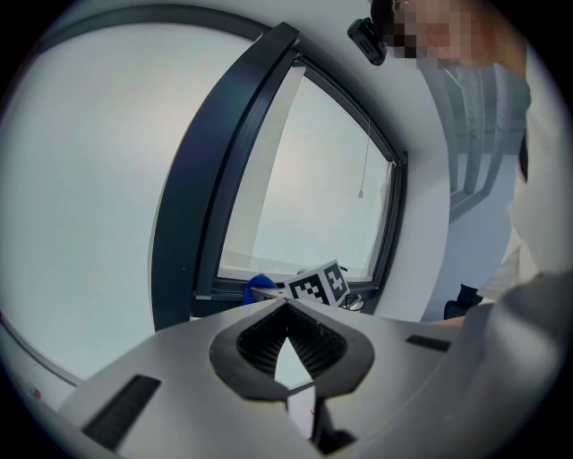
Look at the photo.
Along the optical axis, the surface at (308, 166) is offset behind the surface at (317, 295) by 224 mm.
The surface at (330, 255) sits 517 mm from the camera.
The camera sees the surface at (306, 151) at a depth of 397 mm.
